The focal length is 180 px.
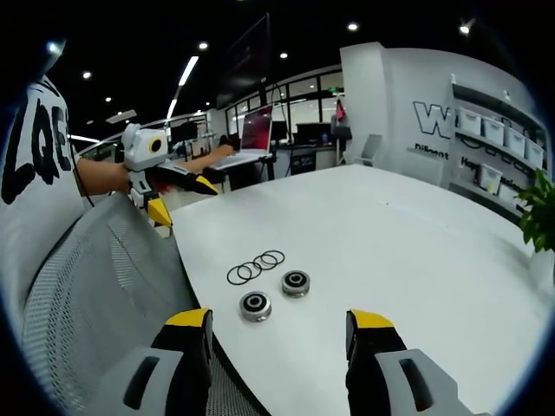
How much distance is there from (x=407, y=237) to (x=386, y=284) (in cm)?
17.7

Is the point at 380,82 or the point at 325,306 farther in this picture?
the point at 380,82

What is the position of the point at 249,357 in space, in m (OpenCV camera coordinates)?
(-0.035, 0.157, 0.165)

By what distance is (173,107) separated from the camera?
3529 millimetres

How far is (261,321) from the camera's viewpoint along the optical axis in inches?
8.33

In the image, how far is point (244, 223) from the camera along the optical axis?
0.453 meters

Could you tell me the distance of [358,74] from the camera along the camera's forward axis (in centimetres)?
175.2

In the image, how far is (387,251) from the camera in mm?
319

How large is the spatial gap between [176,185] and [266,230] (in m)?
0.218

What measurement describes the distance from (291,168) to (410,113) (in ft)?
5.836

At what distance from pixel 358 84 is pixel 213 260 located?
2742 mm

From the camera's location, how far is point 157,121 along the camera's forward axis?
3528 millimetres

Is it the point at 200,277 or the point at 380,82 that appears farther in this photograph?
the point at 380,82

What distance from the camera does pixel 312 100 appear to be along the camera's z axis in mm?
3193

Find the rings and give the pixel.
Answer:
(254, 266)

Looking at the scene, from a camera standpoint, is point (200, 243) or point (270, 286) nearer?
point (270, 286)

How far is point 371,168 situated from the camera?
103.7 centimetres

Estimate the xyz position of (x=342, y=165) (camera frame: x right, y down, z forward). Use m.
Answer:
(0.906, -0.790, 2.431)
